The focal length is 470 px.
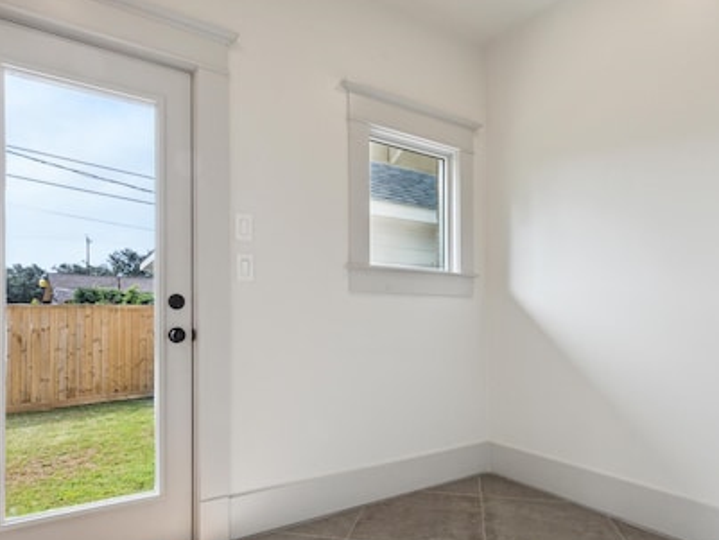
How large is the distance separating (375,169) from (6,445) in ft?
6.82

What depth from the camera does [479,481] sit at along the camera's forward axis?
2.67 m

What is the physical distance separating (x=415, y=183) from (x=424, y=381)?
3.86ft

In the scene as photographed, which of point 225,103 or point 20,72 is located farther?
point 225,103

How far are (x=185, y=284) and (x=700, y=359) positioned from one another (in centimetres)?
223

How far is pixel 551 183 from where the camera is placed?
266cm

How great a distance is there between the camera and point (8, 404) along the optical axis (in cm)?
164

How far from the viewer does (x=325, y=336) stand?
2332 millimetres

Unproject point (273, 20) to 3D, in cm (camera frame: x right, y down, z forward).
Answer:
(-40, -115, 233)

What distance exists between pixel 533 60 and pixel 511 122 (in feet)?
1.15

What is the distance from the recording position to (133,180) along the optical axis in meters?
1.96

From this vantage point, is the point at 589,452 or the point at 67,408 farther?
the point at 589,452

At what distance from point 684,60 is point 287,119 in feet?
5.89

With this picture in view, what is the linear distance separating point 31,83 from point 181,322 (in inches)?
39.9

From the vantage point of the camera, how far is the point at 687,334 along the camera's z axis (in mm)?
2000

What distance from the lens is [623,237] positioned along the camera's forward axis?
7.53 ft

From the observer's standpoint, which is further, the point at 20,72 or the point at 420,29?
the point at 420,29

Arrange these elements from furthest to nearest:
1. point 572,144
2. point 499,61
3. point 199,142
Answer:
1. point 499,61
2. point 572,144
3. point 199,142

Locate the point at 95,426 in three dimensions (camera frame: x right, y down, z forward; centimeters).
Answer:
(-101, 61, 178)

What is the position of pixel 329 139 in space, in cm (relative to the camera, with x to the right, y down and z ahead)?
(-15, -64, 244)

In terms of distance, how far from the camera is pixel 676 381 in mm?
2011

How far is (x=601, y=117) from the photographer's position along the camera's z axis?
8.02 ft

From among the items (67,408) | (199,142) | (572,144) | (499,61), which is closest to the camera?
(67,408)
